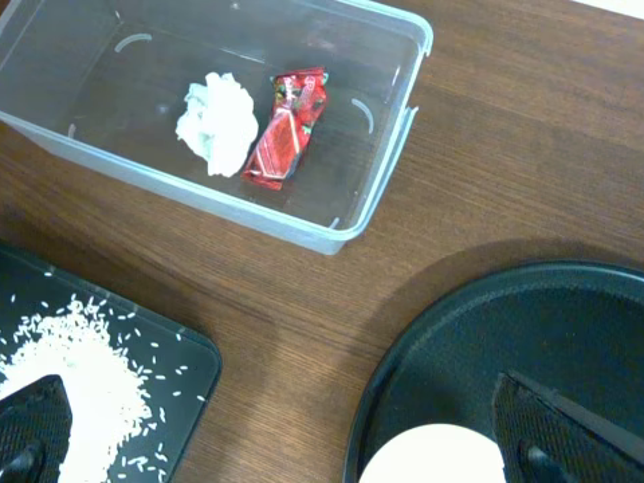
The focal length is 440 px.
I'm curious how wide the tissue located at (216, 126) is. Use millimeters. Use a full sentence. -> For the tissue located at (216, 126), the width is 68 millimeters.
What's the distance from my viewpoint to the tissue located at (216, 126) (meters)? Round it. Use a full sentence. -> The tissue located at (216, 126) appears at a camera distance of 0.37 meters.
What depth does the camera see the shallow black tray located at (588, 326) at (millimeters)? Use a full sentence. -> The distance between the lens and the shallow black tray located at (588, 326) is 351 millimeters.
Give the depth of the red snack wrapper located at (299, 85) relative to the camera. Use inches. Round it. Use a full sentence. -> The red snack wrapper located at (299, 85) appears at a camera distance of 16 inches.
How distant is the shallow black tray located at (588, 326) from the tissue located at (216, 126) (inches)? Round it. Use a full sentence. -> The actual distance between the tissue located at (216, 126) and the shallow black tray located at (588, 326) is close to 14 inches.
